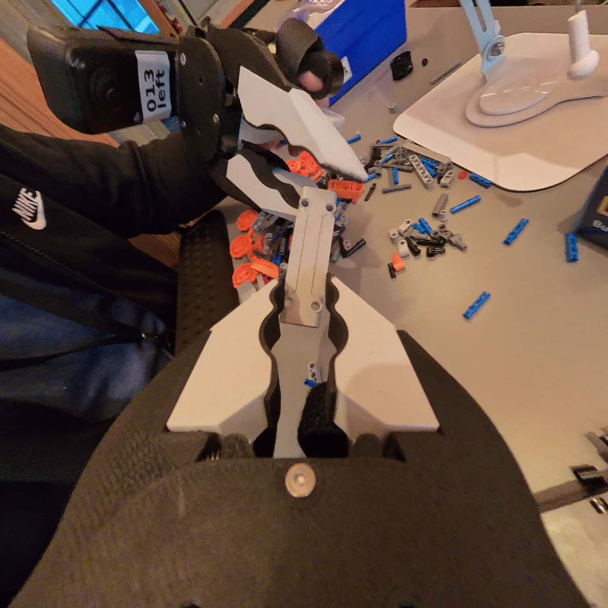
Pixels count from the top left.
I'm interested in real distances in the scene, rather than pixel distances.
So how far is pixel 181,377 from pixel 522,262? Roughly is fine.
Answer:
23 cm
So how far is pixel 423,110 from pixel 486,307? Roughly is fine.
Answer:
28 cm
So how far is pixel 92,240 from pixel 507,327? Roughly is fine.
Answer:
45 cm
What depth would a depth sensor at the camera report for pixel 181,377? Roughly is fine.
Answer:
7 cm
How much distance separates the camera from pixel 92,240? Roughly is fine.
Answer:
33 cm
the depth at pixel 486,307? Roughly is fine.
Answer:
19 cm
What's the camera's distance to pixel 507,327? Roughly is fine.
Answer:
17 cm
